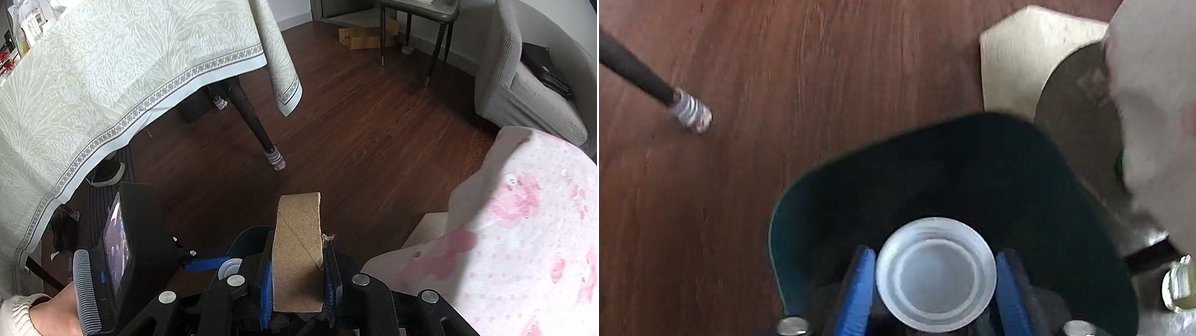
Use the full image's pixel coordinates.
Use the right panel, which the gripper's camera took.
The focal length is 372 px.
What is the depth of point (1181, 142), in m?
0.175
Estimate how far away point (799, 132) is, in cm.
57.3
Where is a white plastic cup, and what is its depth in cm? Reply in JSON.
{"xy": [936, 274], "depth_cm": 13.4}
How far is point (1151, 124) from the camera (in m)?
0.181
